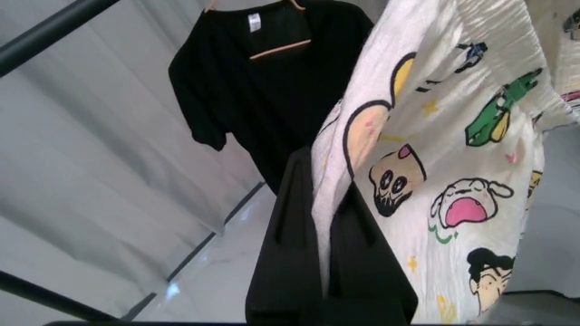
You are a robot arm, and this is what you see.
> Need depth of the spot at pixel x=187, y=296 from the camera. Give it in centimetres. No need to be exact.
142
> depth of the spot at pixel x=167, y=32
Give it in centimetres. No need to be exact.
118
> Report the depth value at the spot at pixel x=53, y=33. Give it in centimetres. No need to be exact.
39
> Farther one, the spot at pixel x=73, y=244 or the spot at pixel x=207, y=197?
spot at pixel x=207, y=197
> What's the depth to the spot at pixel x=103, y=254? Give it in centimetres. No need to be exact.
129
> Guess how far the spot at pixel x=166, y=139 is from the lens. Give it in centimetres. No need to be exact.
132
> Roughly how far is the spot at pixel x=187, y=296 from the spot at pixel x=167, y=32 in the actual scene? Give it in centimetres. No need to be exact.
120
